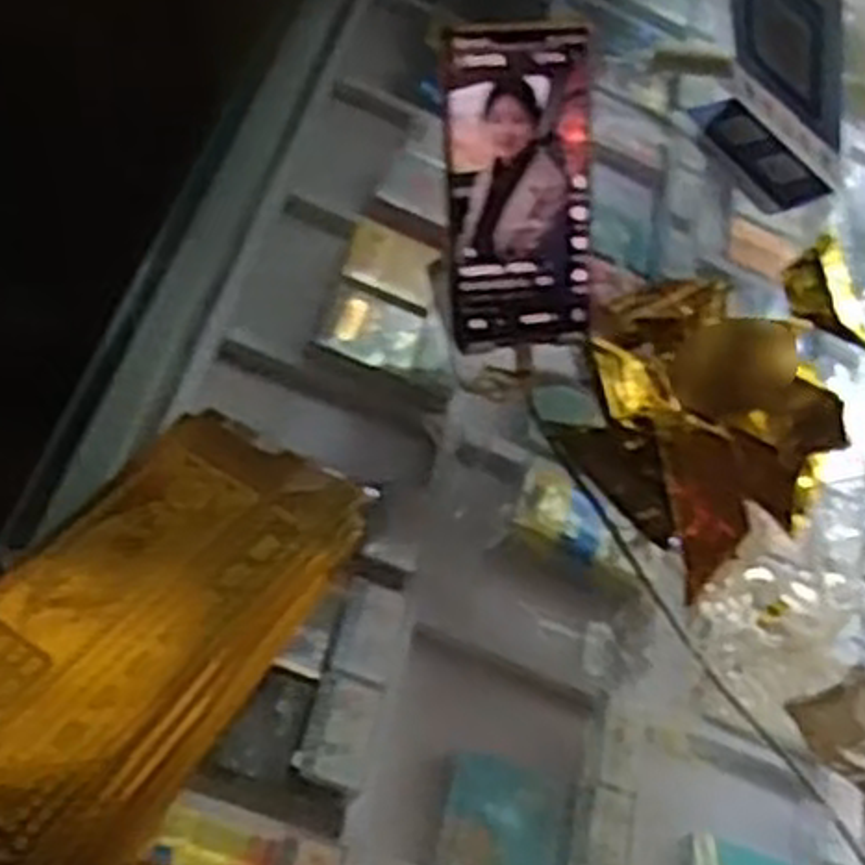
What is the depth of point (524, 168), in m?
0.68
